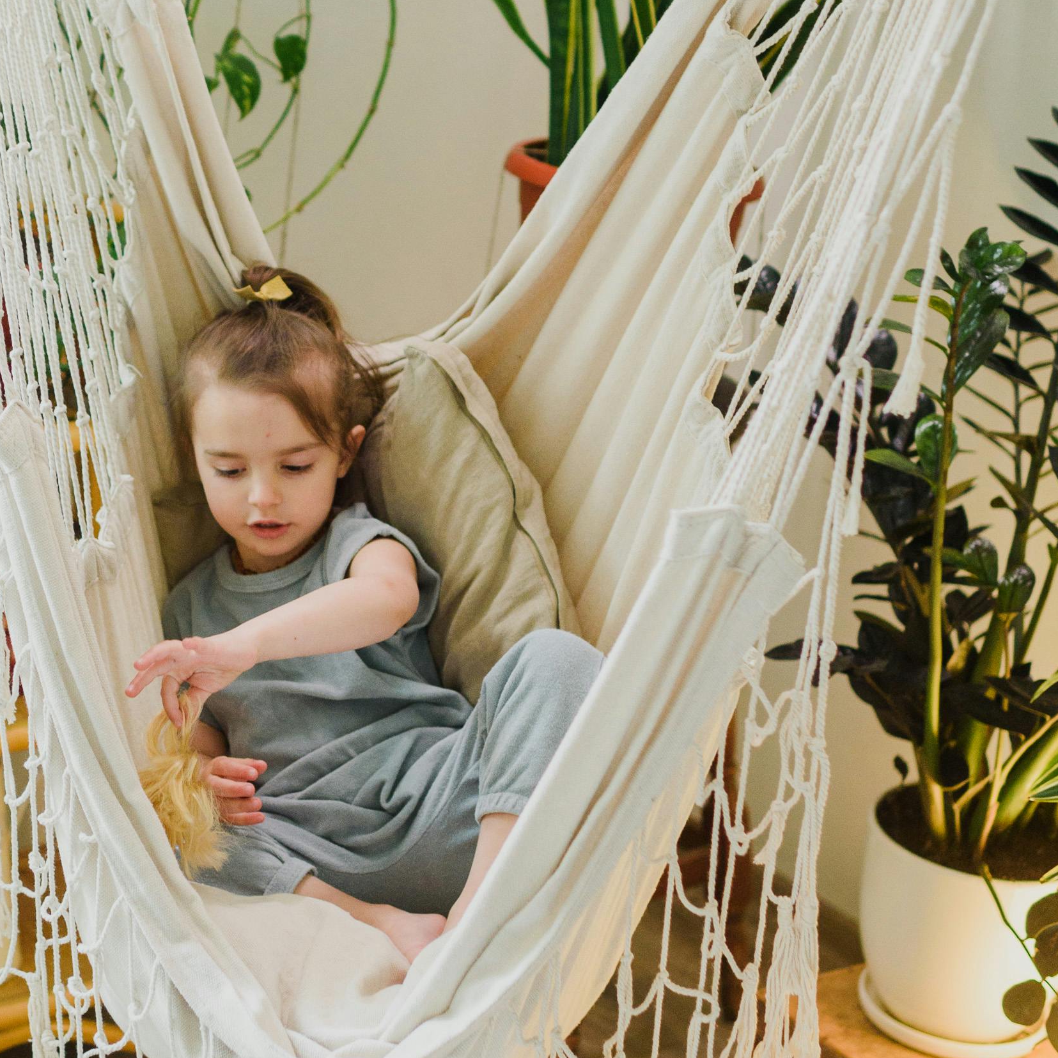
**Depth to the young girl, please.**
7.1 ft

